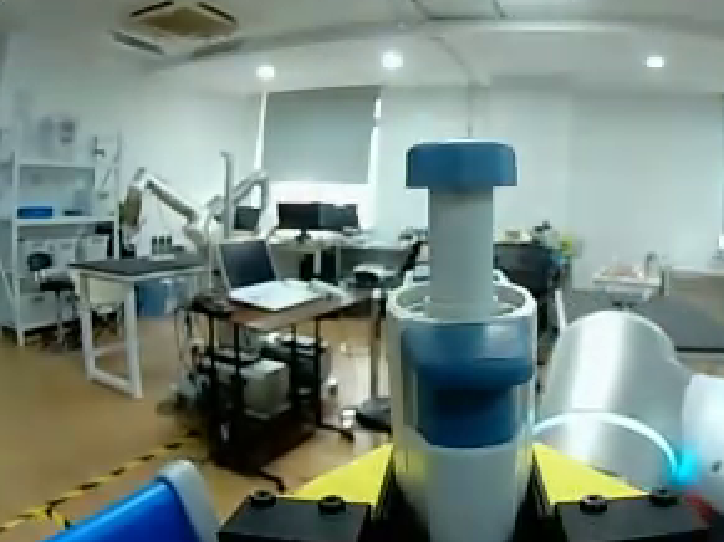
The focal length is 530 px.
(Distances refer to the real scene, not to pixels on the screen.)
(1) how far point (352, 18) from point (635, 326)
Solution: 4.06m or so.
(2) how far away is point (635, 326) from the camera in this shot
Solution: 0.33m from the camera.
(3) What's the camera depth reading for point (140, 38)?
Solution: It's 4.08m away.
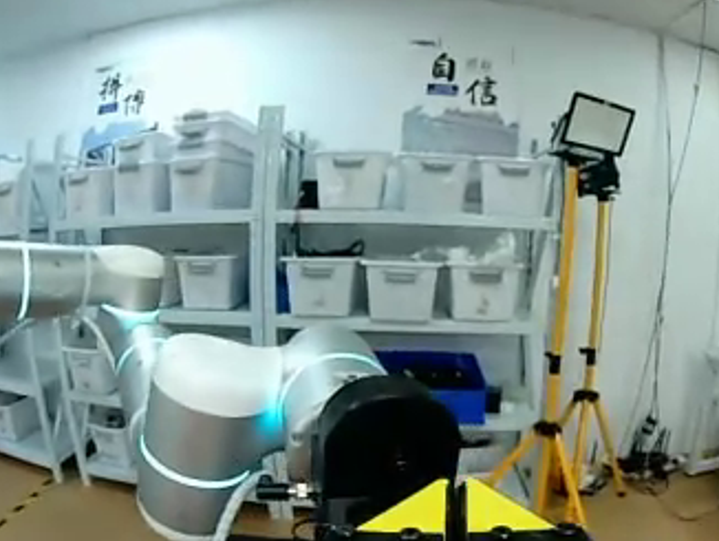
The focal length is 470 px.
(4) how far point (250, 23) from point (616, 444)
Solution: 3.20m or so.
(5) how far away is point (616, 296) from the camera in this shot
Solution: 2.20m from the camera.
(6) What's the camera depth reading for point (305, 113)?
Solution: It's 2.33m away.
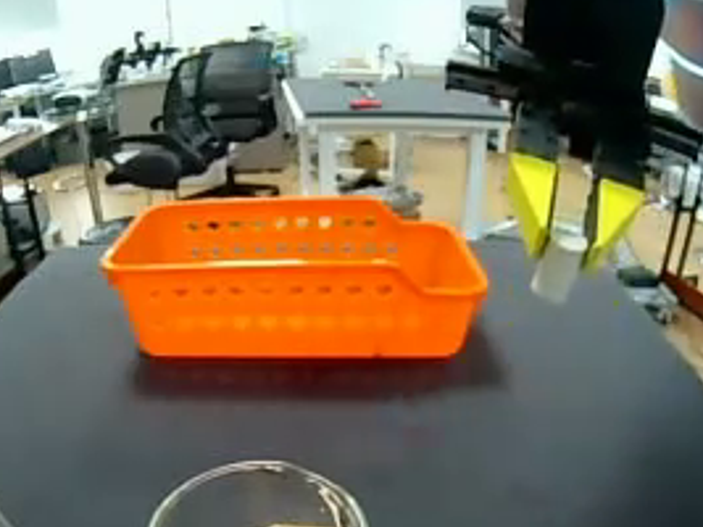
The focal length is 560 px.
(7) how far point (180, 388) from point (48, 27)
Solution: 5.64m or so.
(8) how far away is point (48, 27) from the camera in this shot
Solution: 4.62m from the camera.
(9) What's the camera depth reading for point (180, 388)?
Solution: It's 0.40m away.
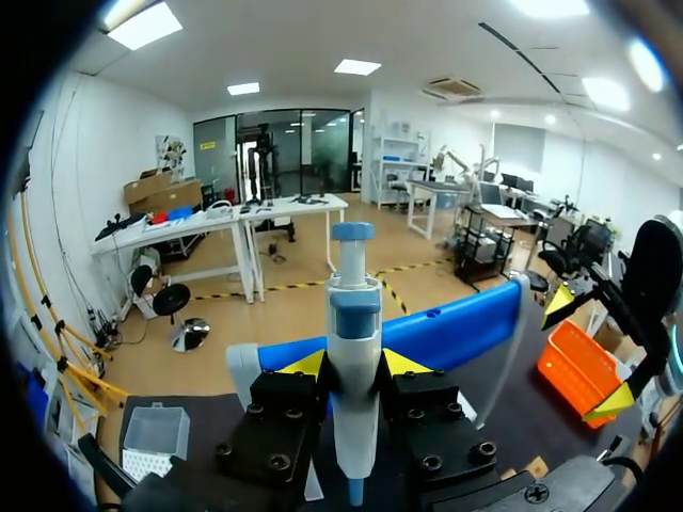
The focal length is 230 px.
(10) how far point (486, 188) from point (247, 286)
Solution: 2.35m or so.
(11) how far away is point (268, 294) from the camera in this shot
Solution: 1.88m from the camera.
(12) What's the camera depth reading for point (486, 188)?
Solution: It's 1.84m away.
